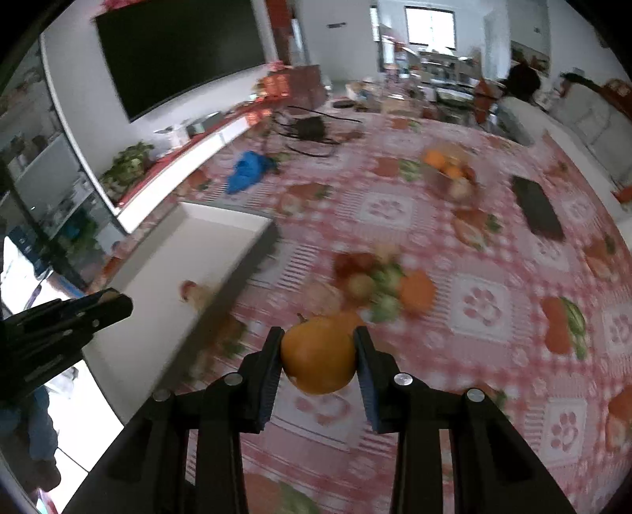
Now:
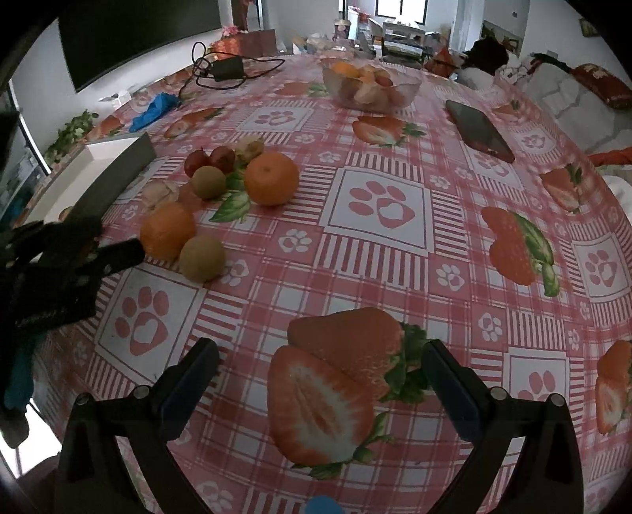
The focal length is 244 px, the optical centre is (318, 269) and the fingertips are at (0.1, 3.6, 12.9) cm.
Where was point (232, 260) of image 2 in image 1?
[396, 355]
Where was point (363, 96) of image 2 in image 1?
[458, 195]
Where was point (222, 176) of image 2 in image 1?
[373, 282]
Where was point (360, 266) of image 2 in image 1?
[473, 356]
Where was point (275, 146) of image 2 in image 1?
[399, 247]
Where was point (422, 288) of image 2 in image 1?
[505, 367]
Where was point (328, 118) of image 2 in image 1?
[430, 212]
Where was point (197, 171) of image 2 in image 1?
[352, 277]
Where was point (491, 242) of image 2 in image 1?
[545, 328]
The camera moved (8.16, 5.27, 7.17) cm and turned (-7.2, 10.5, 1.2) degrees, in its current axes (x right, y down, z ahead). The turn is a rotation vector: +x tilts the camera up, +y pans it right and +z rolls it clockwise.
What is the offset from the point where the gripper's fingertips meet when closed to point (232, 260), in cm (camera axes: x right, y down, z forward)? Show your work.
Same point in image 1: (396, 355)
Lens distortion: too large to triangulate
Depth by eye ≈ 13.8 cm
Right of the camera ≈ -5.1 cm
Down from the camera ≈ -0.6 cm
From the fingertips = (right, down, depth) − fingertips = (-5.1, -0.6, 13.8) − (0.1, 3.6, 12.9) = (-5.2, -4.2, 0.9) cm
If I closed now, would that point be between the fingertips? no
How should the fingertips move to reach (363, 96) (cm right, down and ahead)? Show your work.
Same point in image 1: (458, 195)
Lens distortion: too large to triangulate
Depth by eye ≈ 22.1 cm
Right of the camera ≈ 5.1 cm
Down from the camera ≈ -19.5 cm
From the fingertips = (right, down, depth) − fingertips = (5.1, -19.5, 22.1) − (0.1, 3.6, 12.9) = (5.0, -23.1, 9.2) cm
If I closed now, would that point be between the fingertips? no
